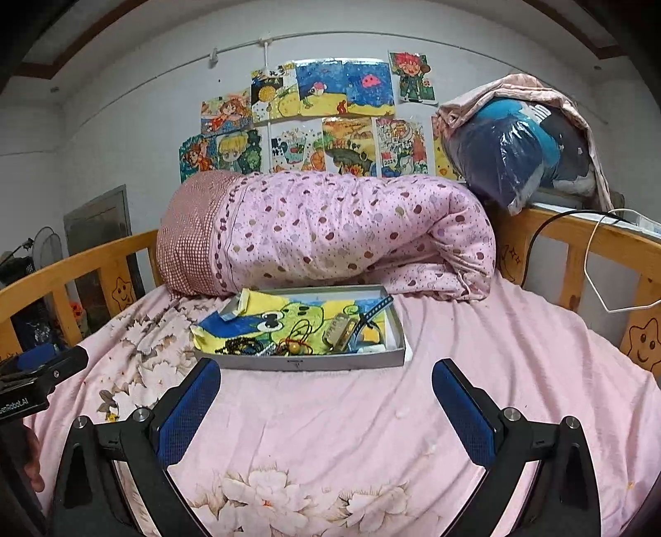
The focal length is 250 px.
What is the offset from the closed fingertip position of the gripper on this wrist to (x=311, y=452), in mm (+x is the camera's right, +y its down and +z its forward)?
(-17, 140, 102)

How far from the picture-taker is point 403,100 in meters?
1.03

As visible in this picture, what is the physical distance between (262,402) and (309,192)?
1.656 feet

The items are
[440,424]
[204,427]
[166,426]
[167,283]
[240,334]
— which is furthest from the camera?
[167,283]

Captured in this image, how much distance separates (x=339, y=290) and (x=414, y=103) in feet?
3.84

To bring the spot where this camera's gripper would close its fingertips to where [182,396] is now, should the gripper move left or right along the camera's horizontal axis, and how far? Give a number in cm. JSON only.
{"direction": "left", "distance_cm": 5.4}

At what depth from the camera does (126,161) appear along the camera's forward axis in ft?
3.63

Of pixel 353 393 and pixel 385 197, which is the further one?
pixel 385 197

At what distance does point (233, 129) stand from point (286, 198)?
0.86 metres

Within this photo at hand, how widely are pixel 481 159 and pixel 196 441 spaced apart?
0.76 meters

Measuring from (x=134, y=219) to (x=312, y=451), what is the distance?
169.3cm

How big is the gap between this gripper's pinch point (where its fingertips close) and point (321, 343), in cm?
31.6

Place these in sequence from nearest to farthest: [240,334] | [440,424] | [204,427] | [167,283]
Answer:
1. [440,424]
2. [204,427]
3. [240,334]
4. [167,283]

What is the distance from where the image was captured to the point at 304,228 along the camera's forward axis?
1.833 ft

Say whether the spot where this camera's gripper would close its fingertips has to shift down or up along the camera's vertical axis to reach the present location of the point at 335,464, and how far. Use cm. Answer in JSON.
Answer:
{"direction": "down", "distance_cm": 14.4}

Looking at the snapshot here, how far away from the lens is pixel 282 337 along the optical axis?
0.47m

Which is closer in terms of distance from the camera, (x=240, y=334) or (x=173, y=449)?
(x=173, y=449)

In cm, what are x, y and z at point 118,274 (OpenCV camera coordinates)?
(-60.4, -3.8, 55.5)

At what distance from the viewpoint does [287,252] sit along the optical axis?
0.55 metres

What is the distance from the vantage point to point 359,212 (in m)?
0.53

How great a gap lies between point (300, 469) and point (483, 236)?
54.3 centimetres

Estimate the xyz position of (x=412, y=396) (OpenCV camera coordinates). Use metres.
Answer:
(0.108, 0.136, 0.285)

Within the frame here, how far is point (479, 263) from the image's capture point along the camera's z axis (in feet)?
1.55

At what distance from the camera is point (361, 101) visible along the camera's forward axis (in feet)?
3.42

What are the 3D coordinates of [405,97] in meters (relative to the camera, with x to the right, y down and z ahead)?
(0.418, -1.011, 1.022)

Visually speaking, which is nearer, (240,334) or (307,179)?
(240,334)

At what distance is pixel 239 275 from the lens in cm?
58.3
